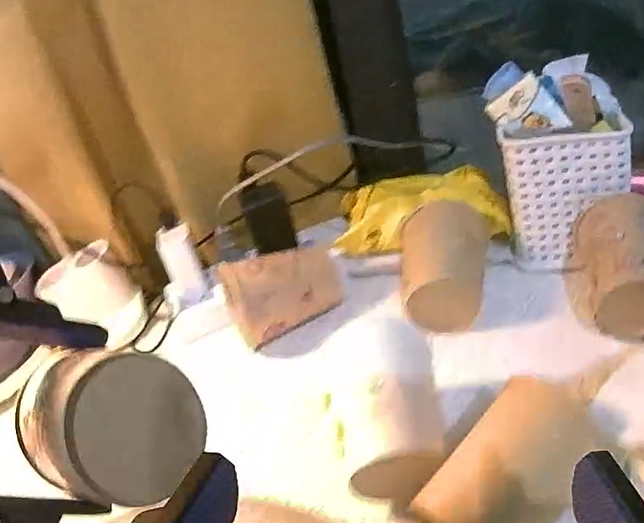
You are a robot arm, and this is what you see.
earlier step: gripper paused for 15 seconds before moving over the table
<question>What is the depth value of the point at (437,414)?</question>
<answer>0.253 m.</answer>
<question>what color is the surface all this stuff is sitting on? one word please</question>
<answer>white</answer>
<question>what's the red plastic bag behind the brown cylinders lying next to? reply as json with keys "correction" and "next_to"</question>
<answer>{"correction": "the bag is yellow, not red", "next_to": "a white basket"}</answer>
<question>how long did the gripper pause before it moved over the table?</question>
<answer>15 seconds</answer>
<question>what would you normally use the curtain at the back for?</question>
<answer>covering a window</answer>
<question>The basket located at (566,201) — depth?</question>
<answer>0.372 m.</answer>
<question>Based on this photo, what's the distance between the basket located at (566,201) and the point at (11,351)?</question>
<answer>0.530 m.</answer>
